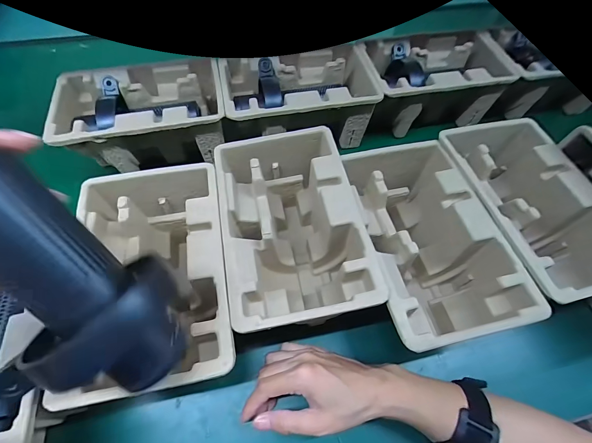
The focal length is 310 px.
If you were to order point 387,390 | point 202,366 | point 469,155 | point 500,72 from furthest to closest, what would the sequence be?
1. point 500,72
2. point 469,155
3. point 387,390
4. point 202,366

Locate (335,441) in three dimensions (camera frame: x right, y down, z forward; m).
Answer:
(0.041, 0.226, 0.316)

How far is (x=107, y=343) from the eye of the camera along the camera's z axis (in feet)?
0.58

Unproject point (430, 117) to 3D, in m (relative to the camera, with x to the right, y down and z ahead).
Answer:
(0.243, -0.187, 0.555)

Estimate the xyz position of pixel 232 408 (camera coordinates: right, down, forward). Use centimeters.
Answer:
(-6.8, 19.9, 32.8)

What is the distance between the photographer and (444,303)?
357mm

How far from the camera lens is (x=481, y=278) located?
1.154ft

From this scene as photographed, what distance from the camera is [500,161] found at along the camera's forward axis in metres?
0.44

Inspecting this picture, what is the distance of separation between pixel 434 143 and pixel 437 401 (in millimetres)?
284

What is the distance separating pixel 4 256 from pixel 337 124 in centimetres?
42.5

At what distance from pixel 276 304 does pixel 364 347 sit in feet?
0.41

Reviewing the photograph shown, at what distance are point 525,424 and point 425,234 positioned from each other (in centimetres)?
20.9

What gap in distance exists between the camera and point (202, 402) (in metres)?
0.33

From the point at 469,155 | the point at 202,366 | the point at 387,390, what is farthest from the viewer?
the point at 469,155

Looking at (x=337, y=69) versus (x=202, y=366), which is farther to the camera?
(x=337, y=69)

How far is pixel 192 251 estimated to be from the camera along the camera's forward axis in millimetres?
302

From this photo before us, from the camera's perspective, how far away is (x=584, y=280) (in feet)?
1.25

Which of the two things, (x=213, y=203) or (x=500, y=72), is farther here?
(x=500, y=72)

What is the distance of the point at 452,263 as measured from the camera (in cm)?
34.9

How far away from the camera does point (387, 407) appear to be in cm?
28.6

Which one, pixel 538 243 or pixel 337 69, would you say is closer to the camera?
pixel 538 243

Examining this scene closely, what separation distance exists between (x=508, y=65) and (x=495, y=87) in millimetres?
46

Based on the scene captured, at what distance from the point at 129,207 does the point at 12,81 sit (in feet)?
2.06
